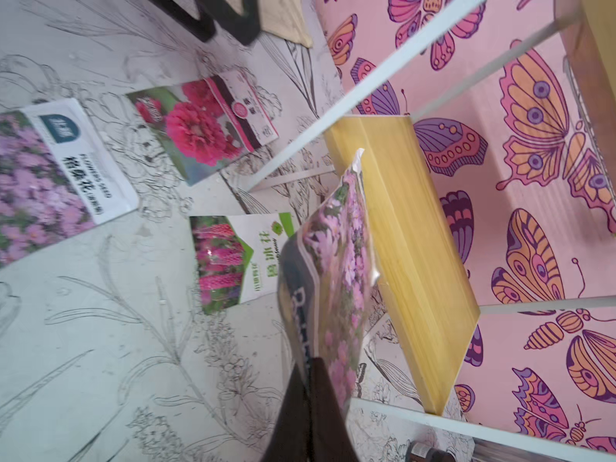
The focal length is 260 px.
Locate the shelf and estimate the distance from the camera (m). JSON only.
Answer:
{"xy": [405, 239], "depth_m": 0.281}

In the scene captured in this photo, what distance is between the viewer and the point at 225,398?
0.282m

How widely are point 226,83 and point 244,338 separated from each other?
1.058 ft

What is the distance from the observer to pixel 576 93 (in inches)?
15.17

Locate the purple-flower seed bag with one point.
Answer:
(341, 256)

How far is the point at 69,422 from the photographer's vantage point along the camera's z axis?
0.204 meters

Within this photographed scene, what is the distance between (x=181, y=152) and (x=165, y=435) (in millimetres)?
270

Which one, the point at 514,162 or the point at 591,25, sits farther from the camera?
the point at 514,162

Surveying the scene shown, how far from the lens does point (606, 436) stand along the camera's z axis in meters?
0.490

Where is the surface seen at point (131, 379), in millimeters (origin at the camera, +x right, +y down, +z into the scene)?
(-158, 123, 234)

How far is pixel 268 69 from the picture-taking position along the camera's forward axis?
17.30 inches

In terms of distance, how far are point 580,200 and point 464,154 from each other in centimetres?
18.5

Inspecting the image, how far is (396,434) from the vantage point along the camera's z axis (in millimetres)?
449

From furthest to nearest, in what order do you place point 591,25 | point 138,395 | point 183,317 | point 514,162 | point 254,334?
point 514,162 > point 254,334 > point 183,317 > point 138,395 > point 591,25

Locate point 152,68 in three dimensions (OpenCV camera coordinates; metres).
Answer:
(-0.186, -0.181, 0.307)

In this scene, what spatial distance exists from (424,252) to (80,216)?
1.149 ft

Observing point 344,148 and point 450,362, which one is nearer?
point 344,148

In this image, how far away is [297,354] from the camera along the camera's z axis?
85 millimetres

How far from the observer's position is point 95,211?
241mm
